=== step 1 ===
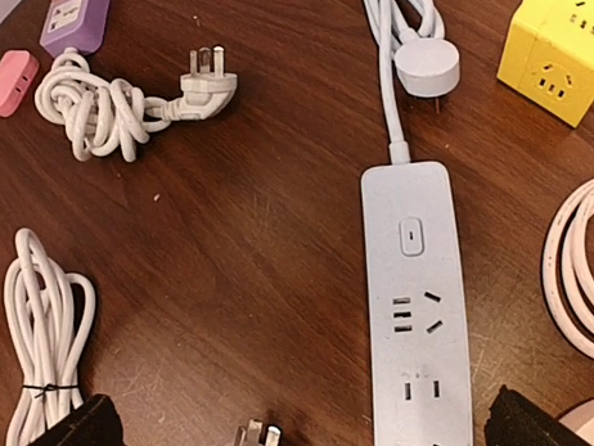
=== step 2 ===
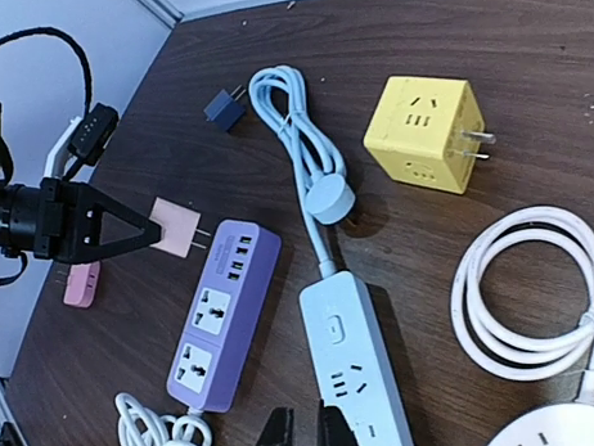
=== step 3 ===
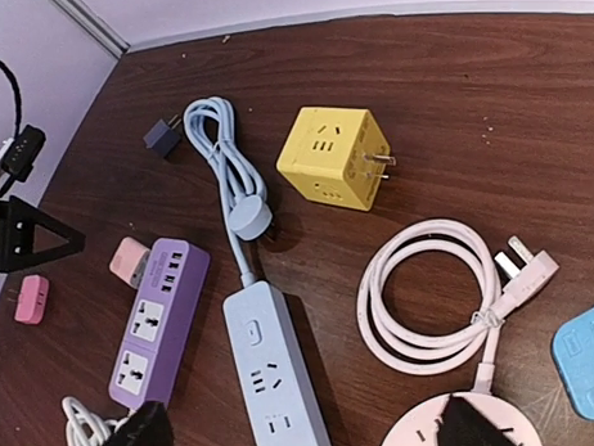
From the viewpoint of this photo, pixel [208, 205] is 43 cm away.
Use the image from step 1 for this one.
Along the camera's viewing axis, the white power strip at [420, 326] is 19 cm out.
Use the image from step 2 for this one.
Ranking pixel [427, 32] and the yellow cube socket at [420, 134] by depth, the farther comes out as pixel [427, 32].
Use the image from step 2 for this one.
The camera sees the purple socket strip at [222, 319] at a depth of 33 cm.
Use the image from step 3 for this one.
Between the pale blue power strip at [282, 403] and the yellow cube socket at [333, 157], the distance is 17 cm.
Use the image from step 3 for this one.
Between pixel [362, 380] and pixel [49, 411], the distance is 38 cm.
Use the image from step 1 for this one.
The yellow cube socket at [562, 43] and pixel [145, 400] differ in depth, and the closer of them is the yellow cube socket at [562, 43].
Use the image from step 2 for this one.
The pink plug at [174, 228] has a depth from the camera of 38 cm.
